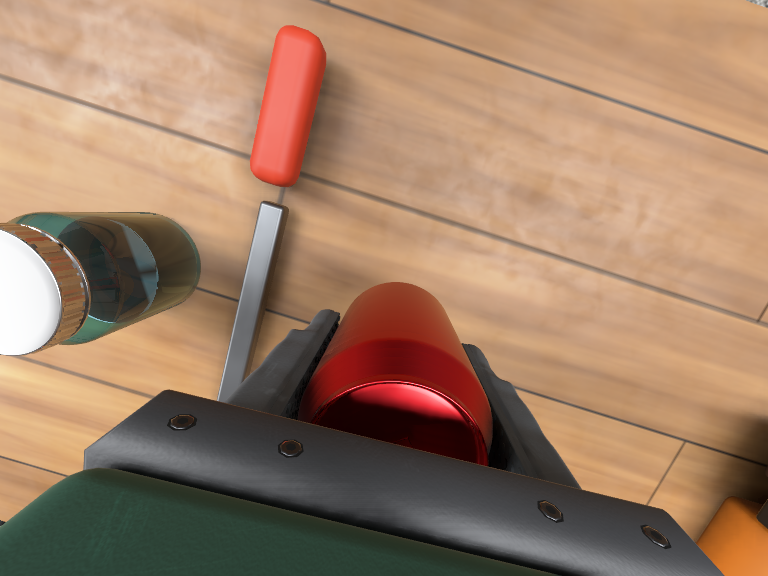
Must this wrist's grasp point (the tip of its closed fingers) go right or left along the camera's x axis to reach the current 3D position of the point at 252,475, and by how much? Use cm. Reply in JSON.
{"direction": "left", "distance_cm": 2.8}

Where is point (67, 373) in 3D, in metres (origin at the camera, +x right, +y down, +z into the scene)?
(-0.327, 0.088, 0.346)

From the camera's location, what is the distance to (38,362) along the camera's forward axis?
344mm

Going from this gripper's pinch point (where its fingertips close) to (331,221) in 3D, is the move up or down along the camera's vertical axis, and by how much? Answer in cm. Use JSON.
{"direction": "up", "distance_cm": 9.2}

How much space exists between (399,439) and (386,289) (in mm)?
90

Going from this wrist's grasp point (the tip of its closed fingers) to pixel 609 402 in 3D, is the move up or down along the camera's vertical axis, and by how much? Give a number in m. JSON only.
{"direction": "down", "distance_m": 0.079}

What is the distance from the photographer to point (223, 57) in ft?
0.901

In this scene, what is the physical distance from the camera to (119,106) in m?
0.287

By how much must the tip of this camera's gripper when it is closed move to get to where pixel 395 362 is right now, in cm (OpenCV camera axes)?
(-0.3, -1.1, -8.4)

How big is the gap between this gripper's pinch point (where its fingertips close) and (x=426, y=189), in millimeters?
163

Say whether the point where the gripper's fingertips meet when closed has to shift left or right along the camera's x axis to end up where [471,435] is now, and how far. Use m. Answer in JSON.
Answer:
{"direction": "right", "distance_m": 0.019}

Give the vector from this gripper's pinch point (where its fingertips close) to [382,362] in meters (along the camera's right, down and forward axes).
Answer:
(-0.007, -0.011, -0.084)

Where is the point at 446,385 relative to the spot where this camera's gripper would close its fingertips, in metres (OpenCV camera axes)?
(0.012, -0.004, -0.086)

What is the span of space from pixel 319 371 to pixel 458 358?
45 mm

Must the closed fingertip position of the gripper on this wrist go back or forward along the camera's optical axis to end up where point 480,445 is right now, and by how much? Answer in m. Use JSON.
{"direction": "back", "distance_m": 0.087}

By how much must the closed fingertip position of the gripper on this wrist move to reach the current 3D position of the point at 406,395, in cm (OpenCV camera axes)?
(0.0, -0.2, -8.8)

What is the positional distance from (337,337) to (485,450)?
0.066 metres

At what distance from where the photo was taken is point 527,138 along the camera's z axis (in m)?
0.278

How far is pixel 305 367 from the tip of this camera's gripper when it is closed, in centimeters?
7.6

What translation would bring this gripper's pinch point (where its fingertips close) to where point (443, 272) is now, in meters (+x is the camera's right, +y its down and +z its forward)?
(0.048, -0.047, 0.123)
